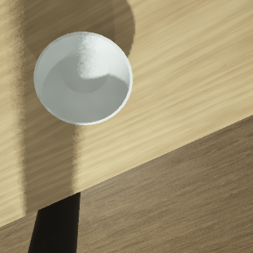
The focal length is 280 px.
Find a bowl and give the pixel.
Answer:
[83, 78]

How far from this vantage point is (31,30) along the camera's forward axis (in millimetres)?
310

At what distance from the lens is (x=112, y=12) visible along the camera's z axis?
1.021 ft

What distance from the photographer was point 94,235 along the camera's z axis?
4.624 feet

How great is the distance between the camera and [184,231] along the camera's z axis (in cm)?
144.6

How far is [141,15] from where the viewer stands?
31.6 cm

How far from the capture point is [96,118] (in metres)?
0.335

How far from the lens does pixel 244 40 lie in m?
0.344
